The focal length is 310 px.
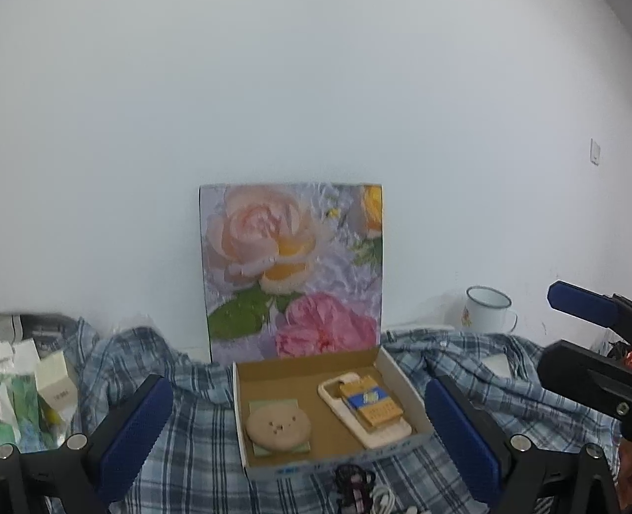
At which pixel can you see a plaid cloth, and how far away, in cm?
[196,455], 29.3 cm

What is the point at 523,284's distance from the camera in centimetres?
72.0

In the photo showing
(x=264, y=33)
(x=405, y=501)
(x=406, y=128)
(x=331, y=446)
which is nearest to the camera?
(x=405, y=501)

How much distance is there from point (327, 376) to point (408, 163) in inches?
16.20

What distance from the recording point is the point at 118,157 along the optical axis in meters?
0.412

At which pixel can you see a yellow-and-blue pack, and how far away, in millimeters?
(374, 401), 375 millimeters

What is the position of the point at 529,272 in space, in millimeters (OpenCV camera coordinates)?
(613, 26, 716)

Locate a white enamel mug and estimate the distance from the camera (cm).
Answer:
(490, 309), 53.4 cm

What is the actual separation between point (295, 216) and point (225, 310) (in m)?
0.190

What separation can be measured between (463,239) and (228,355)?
539 mm

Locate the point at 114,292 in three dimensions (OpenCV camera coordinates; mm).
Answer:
(-360, 56, 457)

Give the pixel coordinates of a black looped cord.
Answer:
(352, 490)

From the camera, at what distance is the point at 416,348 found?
0.503m

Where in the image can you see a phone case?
(394, 438)

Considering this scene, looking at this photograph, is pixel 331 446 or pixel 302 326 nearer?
pixel 331 446

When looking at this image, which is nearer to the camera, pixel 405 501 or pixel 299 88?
pixel 405 501

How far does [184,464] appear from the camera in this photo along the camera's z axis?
274 millimetres

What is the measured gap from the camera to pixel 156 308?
0.489 meters

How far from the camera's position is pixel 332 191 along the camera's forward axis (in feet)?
1.625

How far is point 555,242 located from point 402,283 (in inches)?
23.06

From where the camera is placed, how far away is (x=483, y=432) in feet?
0.216

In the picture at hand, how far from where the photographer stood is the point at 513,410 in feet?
1.186

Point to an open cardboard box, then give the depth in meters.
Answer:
(399, 386), 0.417 meters
